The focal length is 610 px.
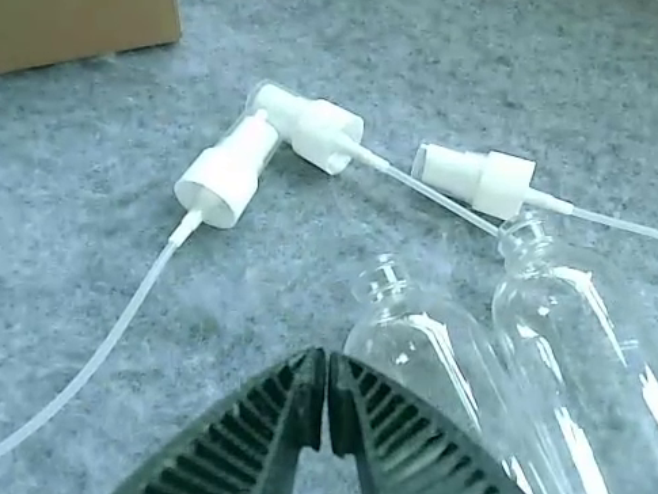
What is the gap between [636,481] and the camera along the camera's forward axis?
0.569ft

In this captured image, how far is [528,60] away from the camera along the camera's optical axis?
271mm

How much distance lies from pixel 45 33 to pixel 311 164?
0.107 meters

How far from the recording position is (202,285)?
0.657ft

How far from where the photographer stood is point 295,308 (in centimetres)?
19.8

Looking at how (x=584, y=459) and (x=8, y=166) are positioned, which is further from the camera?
(x=8, y=166)

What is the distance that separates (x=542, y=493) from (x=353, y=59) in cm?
18.4

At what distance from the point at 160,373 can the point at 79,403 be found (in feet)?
0.074

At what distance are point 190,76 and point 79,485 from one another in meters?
0.155

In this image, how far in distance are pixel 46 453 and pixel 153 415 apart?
0.093 feet

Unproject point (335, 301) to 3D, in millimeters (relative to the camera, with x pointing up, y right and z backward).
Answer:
(-18, 2, -200)

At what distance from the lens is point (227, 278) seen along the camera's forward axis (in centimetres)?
20.2

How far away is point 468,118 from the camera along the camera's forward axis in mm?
248

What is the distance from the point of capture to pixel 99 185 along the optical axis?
8.61 inches

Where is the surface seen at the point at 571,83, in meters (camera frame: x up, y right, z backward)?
(0.072, 0.107, -0.264)

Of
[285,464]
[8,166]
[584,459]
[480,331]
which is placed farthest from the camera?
[8,166]

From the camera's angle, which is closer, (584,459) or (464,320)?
(584,459)

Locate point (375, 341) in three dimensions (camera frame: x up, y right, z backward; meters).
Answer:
(-0.030, 0.015, -0.193)

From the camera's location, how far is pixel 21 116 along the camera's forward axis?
233mm

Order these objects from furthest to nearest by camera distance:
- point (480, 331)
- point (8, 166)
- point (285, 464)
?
point (8, 166)
point (480, 331)
point (285, 464)

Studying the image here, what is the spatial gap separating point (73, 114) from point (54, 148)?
0.017 meters

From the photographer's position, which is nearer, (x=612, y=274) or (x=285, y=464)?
(x=285, y=464)

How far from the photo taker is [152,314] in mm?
194
